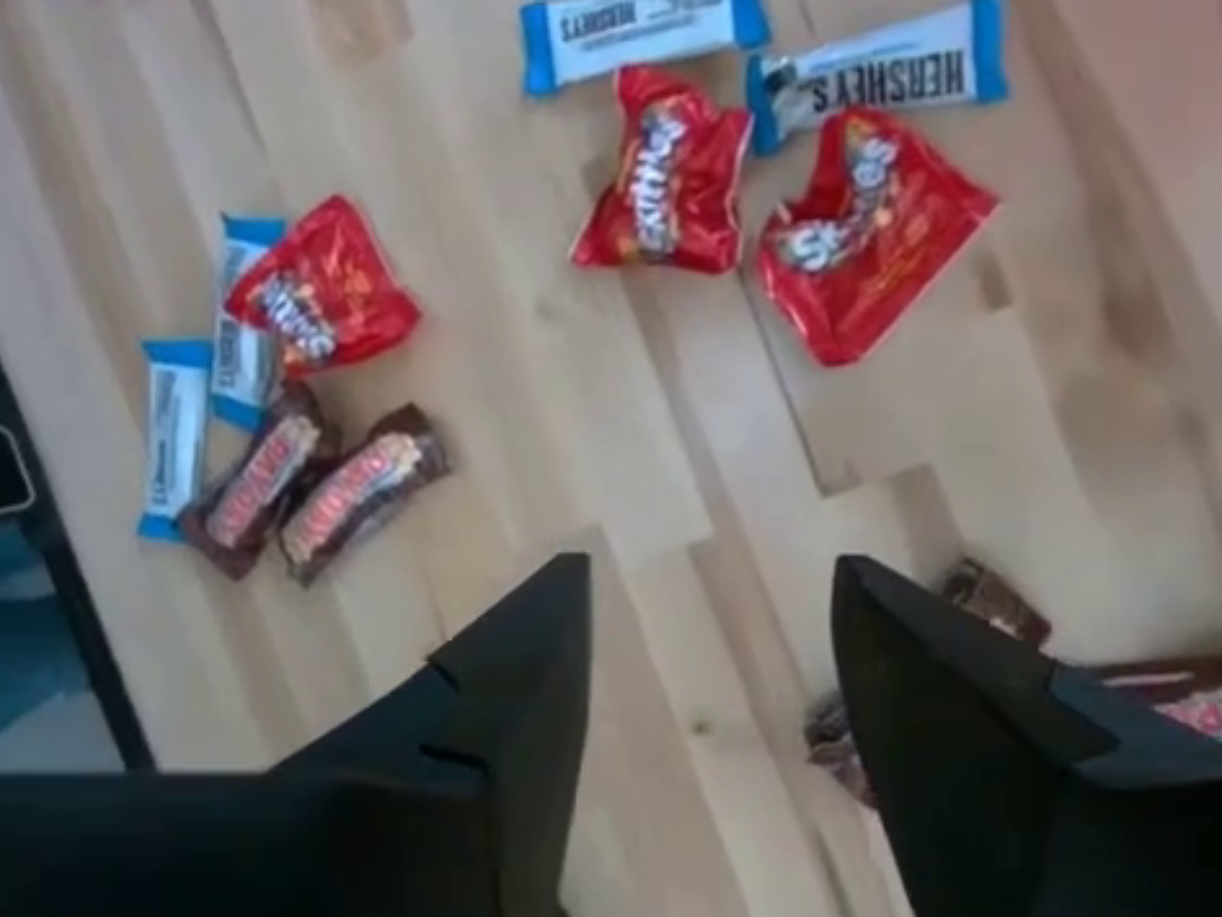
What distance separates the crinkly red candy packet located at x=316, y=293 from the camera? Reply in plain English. The distance between the lens and the crinkly red candy packet located at x=316, y=293 is 13.7 inches.
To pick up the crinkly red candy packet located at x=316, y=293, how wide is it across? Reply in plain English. A gripper closing on the crinkly red candy packet located at x=316, y=293 needs an opening of about 2.2 inches.
